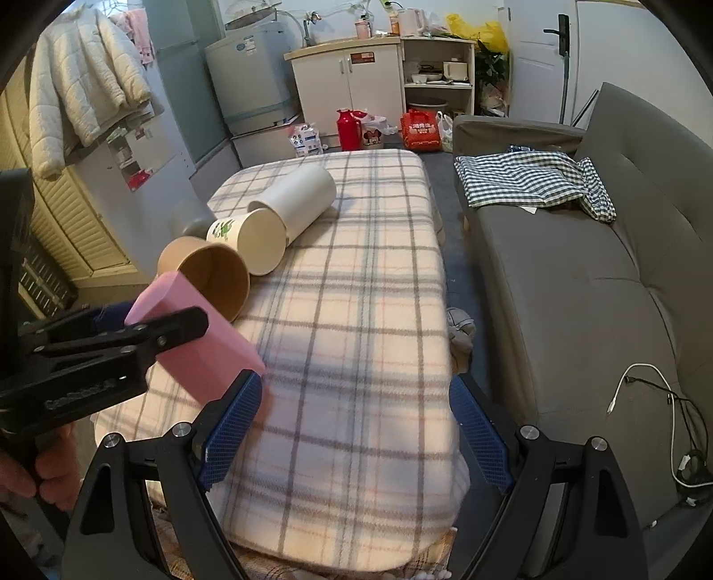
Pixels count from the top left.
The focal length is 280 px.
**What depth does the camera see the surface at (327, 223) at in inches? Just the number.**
13.5

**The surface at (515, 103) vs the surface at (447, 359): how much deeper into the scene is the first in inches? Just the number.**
43.2

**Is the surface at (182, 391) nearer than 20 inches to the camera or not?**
Yes

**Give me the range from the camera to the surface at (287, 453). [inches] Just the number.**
7.1

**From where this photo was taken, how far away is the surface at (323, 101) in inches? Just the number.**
59.2

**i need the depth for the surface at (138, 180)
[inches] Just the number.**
37.0

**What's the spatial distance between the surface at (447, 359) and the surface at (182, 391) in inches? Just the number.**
9.9

